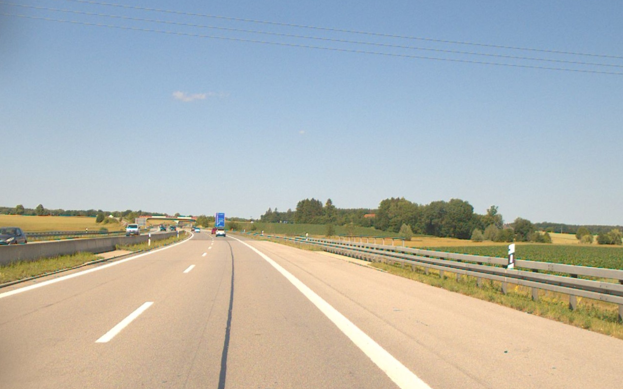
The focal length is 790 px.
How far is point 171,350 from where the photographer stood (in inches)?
391

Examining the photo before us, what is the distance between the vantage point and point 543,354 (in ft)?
33.0

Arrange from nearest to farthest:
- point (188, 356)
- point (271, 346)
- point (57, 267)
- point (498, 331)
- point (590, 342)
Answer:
point (188, 356), point (271, 346), point (590, 342), point (498, 331), point (57, 267)

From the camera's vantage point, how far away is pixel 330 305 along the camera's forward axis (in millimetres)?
16327

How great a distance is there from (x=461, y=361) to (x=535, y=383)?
1.39 meters

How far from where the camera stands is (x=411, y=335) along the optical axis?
38.6 feet

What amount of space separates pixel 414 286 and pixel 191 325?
10.6m

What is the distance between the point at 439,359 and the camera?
9522mm

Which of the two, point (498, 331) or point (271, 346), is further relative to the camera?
point (498, 331)

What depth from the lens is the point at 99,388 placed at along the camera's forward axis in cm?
751

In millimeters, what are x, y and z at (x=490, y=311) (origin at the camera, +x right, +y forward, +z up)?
(3441, 15436, -2158)

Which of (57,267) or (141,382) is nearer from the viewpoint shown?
(141,382)

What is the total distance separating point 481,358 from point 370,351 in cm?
148

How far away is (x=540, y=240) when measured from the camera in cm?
1862

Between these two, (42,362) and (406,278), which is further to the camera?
(406,278)

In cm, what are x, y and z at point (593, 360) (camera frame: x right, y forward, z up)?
(338, 967, -190)

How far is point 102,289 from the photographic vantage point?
66.6 feet

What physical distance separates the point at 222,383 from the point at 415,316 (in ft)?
23.0

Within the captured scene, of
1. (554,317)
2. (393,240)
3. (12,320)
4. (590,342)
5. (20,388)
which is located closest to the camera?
(20,388)

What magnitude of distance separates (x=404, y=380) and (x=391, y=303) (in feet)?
28.1

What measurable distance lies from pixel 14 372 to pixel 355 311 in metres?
7.79

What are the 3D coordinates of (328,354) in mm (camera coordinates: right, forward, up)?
(209, 9748, -1886)

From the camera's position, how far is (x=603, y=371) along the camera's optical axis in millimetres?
8879
